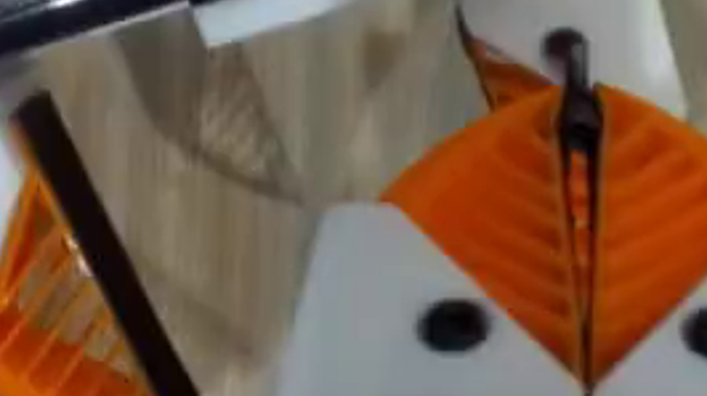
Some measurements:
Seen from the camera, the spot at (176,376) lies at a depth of 26 cm.
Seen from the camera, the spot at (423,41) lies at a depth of 38 cm.
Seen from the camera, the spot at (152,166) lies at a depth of 41 cm.
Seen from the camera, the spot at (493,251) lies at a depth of 14 cm.
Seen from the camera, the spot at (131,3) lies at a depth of 19 cm.
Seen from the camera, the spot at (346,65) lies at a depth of 38 cm.
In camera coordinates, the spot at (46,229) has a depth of 22 cm.
